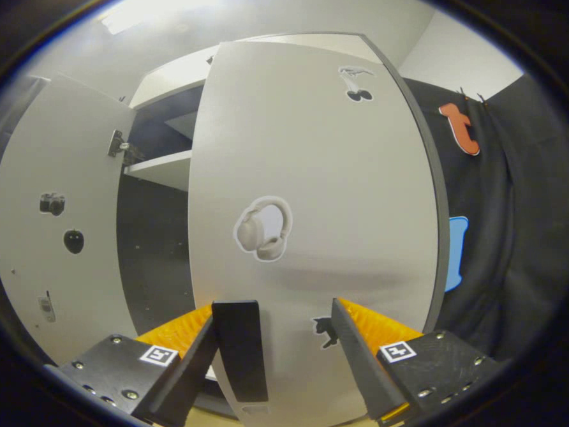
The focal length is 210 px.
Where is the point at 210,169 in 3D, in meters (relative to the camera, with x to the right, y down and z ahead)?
(-0.070, -0.048, 0.181)

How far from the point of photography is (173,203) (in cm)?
48.3

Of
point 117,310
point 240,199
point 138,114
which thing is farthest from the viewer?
point 138,114

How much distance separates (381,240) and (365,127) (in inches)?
5.34

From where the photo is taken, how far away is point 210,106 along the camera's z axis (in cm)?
19.1

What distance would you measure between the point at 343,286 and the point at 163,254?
43.6cm

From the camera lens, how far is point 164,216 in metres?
0.444

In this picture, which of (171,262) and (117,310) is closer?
(117,310)

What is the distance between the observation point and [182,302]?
0.460m

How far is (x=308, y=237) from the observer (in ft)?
0.578

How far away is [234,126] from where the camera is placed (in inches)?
7.36

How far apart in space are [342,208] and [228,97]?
185mm

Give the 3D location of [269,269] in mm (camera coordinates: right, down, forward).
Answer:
(-13, 55, 171)

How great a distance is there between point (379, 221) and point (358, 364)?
144 millimetres

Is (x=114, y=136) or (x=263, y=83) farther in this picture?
(x=114, y=136)

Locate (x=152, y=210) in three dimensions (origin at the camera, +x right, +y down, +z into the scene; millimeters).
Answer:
(-307, -8, 406)

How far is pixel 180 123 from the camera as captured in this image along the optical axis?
0.428 meters

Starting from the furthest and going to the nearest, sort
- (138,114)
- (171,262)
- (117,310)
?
(171,262), (138,114), (117,310)

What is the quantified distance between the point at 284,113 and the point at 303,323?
0.236m

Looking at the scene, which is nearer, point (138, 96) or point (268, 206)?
point (268, 206)

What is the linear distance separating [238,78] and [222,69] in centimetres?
3.6

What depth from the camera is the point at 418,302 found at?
6.95 inches

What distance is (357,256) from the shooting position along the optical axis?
0.580 feet
